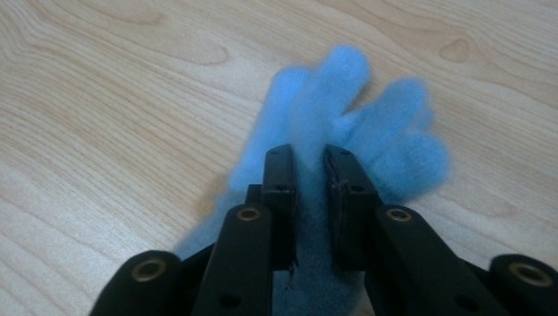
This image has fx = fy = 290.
Operator: How far away does the wooden table near 99,99 sit from the point where this was shot? Round it. Say it as you would aloud.
Robot: Thirteen centimetres.
Operator: How far away does the blue glove near 342,125 sit from the point where this was shot? Round it. Say it as you would aloud.
Robot: Ten centimetres.
Operator: How far away does the surface at 445,20 sit from the point where this was shot? Round it. Say it as you would aloud.
Robot: Fourteen centimetres.
Operator: How far away does the surface at 345,107 sit from the point where this was shot? Round it. Say it as you would aloud.
Robot: Eleven centimetres.
Operator: How far away does the surface at 387,271 sit from the point where this was shot? Round it. Say it as you would aloud.
Robot: Six centimetres.
Operator: How far away does the surface at 355,131 sit from the point where this was shot? Round it. Say it as you would aloud.
Robot: Ten centimetres.
Operator: Let me know whether the surface at 154,179 is farther from the camera than 20 centimetres. Yes or no?
Robot: No.
Operator: Let me know the depth of the surface at 142,112. Round it. Say it as you would aloud.
Robot: Thirteen centimetres.
